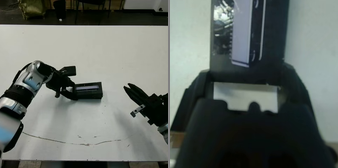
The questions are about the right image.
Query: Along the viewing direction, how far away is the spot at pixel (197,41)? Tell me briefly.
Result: Estimated at 11.5 cm.
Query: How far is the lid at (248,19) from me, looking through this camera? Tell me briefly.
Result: Around 9.1 cm.
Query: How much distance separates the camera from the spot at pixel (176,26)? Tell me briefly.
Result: 11.5 cm, roughly.
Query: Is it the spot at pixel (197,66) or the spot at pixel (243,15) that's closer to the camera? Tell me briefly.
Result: The spot at pixel (243,15) is closer to the camera.
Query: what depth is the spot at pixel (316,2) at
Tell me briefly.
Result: The camera is 12.1 cm from the spot at pixel (316,2).
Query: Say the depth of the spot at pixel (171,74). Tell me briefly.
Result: 11.3 cm or so.
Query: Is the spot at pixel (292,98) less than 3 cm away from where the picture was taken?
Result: no
